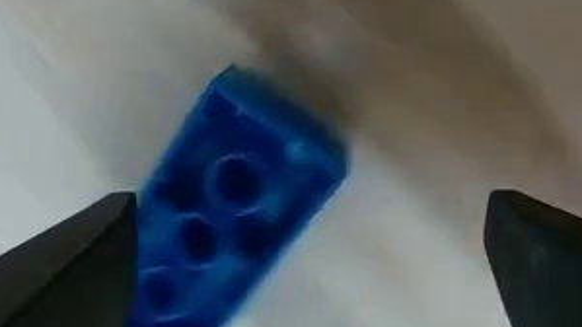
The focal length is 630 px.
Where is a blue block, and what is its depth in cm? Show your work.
Location: (222, 215)
Edge pixels: (151, 177), (271, 268)
Apparent size = √((271 - 151)² + (268 - 177)²) = 151 px
Real size ≈ 3.1 cm
Depth = focal length · real size / apparent size = 630 · 3.1 / 151 = 12.9 cm
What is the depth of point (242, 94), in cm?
12.6
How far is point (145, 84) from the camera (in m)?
0.15
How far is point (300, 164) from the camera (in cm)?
12.3
